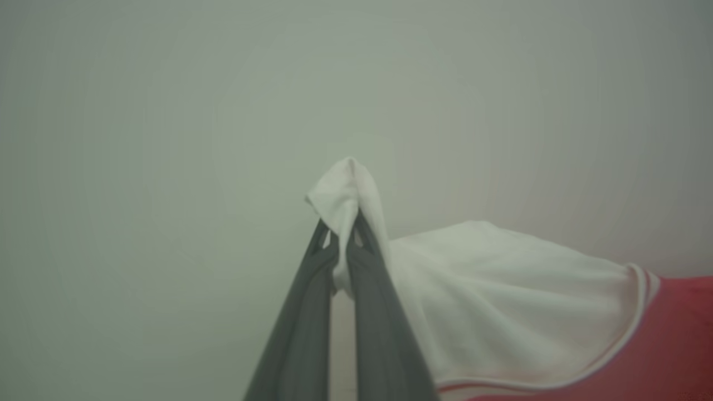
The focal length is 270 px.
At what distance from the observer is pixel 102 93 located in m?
0.170

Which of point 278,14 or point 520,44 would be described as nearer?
point 520,44

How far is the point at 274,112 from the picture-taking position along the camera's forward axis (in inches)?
6.99

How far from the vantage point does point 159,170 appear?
0.586 ft

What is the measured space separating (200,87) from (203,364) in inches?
8.05

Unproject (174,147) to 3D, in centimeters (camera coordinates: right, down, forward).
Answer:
(-11.8, -2.9, 17.7)

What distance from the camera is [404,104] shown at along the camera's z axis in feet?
0.597

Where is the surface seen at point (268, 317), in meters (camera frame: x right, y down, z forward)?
(-0.064, 0.093, 0.200)

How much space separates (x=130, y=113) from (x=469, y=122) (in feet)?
0.733

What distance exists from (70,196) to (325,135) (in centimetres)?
17.9

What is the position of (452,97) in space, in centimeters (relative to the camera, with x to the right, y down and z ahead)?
(6.5, -6.3, 18.2)

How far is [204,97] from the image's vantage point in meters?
0.174

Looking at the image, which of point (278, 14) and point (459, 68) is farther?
point (278, 14)

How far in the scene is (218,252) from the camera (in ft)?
0.622

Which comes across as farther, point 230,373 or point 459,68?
point 230,373

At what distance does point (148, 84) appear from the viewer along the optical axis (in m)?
0.171

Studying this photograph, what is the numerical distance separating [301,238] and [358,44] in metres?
0.139

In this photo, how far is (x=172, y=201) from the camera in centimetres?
18.2

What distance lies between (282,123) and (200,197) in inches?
2.93

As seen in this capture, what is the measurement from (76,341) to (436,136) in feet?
1.025

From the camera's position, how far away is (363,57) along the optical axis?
183 mm
